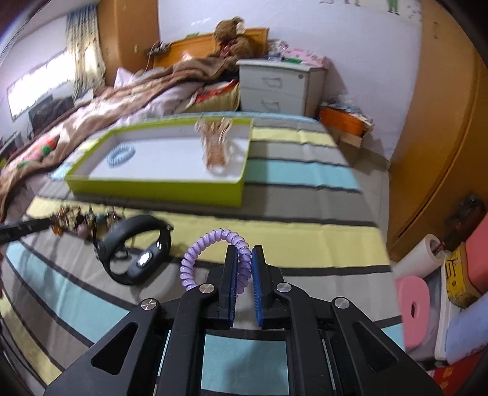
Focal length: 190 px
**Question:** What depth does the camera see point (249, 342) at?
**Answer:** From the look of it, point (249, 342) is 4.1 in from the camera.

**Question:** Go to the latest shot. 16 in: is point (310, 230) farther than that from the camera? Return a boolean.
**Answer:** False

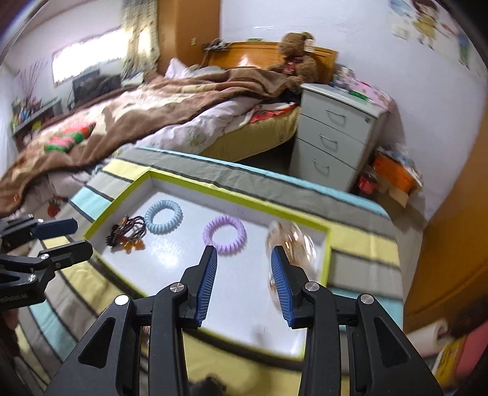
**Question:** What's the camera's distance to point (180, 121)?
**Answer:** The depth at point (180, 121) is 24.2 in.

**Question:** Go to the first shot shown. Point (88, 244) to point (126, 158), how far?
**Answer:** Point (88, 244) and point (126, 158) sit about 6.0 in from each other.

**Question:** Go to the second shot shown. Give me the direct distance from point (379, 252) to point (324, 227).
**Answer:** The distance of point (379, 252) from point (324, 227) is about 4.3 in.

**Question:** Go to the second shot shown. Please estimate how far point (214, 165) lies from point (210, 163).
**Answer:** Measured point to point, point (214, 165) and point (210, 163) are 0.4 in apart.

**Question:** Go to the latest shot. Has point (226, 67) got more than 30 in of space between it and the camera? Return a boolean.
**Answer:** True

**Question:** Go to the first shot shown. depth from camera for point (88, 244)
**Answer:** From the lens, point (88, 244) is about 6.0 in away.

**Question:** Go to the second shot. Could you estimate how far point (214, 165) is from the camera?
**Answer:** Point (214, 165) lies at roughly 13.0 in from the camera.

